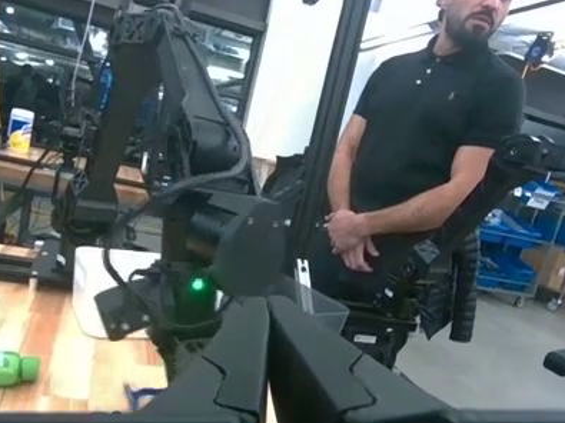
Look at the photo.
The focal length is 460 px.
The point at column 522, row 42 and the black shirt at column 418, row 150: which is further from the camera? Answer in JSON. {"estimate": "point at column 522, row 42"}
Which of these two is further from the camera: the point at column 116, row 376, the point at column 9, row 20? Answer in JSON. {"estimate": "point at column 9, row 20"}
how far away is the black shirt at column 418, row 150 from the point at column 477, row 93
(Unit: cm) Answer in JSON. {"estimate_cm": 15.6}
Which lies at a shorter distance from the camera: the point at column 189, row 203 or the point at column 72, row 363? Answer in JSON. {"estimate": "point at column 189, row 203"}
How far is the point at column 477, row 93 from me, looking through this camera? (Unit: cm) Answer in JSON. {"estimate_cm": 99.8}
